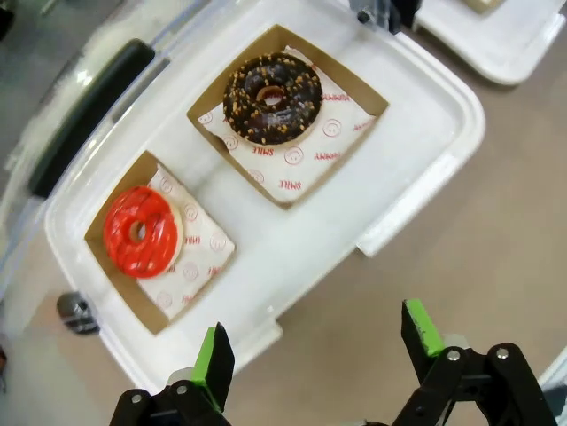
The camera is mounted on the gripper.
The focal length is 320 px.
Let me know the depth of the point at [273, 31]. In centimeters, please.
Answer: 26.9 centimeters.
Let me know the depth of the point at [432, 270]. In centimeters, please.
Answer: 27.1 centimeters.
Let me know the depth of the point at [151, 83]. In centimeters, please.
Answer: 32.4 centimeters.
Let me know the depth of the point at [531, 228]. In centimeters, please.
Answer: 25.1 centimeters.
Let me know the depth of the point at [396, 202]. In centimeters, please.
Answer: 26.2 centimeters.
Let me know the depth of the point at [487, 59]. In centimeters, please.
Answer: 25.1 centimeters.
